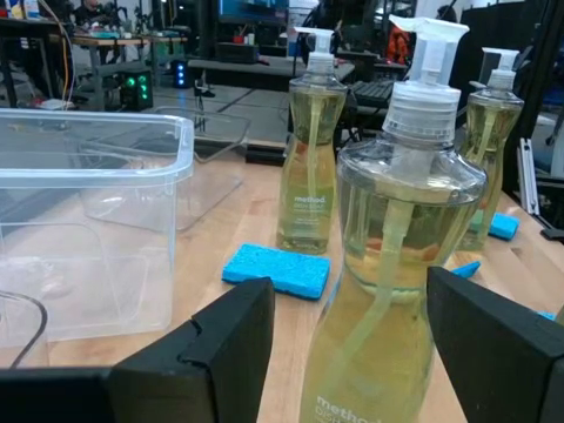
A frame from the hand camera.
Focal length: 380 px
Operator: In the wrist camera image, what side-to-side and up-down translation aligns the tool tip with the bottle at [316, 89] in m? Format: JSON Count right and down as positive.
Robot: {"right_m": -0.006, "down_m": -0.044}
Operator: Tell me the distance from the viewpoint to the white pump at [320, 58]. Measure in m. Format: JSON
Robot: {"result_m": 0.360}
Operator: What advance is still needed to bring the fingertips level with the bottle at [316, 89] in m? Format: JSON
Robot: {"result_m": 0.283}
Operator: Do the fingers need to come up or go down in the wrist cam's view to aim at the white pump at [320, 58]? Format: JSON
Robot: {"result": "up"}
